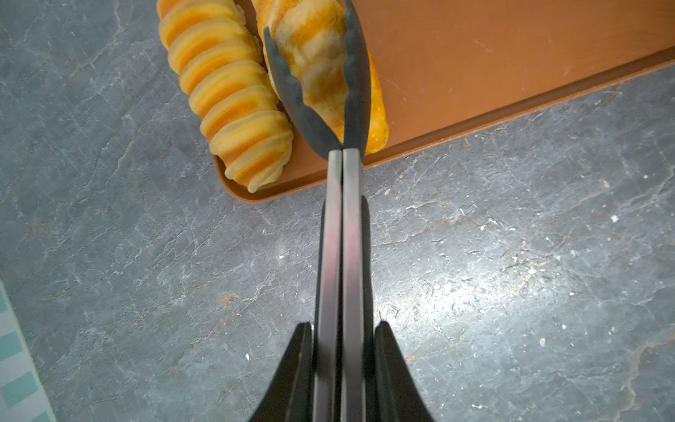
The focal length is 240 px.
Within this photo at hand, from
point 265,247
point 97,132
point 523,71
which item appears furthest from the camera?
point 97,132

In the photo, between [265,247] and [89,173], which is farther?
[89,173]

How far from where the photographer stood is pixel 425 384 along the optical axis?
0.209 metres

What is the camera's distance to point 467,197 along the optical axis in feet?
0.615

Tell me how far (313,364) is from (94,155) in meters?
0.325

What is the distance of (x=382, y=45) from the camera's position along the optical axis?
0.600ft

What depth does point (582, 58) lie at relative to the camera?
162mm

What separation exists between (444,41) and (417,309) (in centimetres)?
20.0

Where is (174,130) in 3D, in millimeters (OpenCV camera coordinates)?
(-163, -66, 229)

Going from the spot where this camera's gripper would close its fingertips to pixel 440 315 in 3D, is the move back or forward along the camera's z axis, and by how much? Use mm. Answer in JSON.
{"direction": "forward", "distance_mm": 107}

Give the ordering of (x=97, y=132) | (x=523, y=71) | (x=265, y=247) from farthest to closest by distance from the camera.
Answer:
(x=97, y=132) > (x=265, y=247) > (x=523, y=71)

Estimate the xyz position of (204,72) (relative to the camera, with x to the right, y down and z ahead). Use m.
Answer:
(-0.099, -0.087, 0.168)

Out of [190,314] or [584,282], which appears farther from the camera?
[190,314]

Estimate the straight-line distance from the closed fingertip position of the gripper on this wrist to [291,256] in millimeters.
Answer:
134

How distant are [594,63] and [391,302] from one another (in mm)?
219

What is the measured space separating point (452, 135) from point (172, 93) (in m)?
0.253

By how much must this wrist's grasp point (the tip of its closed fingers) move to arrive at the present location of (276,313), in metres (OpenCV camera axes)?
(-0.063, 0.048, 0.135)

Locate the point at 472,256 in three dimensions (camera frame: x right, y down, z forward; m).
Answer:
(0.105, 0.040, 0.191)

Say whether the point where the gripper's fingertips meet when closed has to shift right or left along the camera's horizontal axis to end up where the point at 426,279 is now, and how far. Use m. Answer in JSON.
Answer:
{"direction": "right", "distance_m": 0.072}

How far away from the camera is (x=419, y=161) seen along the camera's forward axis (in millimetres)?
191

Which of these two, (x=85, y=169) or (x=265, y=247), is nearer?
(x=265, y=247)

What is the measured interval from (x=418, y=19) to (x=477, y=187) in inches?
4.99

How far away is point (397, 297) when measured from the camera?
206 millimetres

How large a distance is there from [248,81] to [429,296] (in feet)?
0.699

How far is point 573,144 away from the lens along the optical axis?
0.171 m

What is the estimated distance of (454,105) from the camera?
0.179 m

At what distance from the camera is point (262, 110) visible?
17.1 centimetres
